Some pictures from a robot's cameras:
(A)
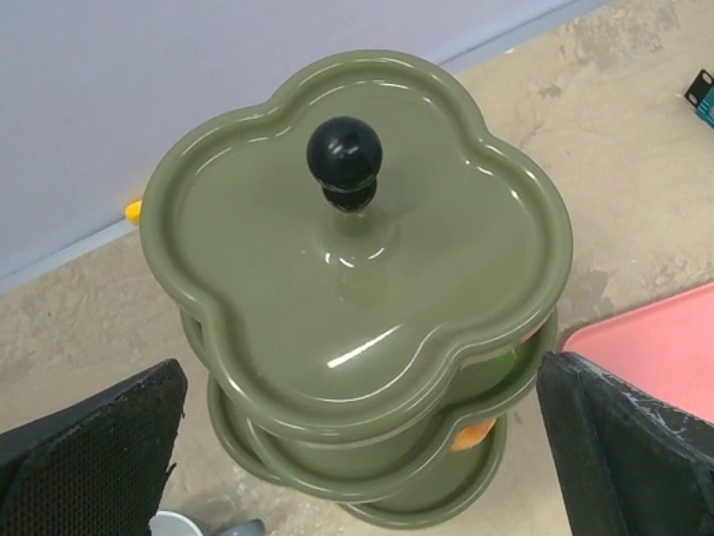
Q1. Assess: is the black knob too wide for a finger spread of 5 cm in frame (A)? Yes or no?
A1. no

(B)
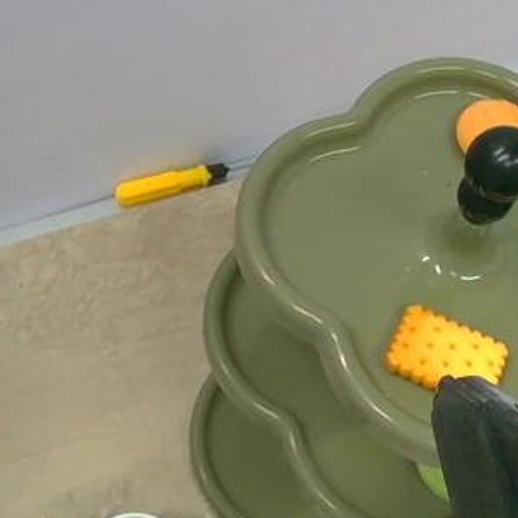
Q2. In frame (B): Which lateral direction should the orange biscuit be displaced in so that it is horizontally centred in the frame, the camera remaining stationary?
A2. left

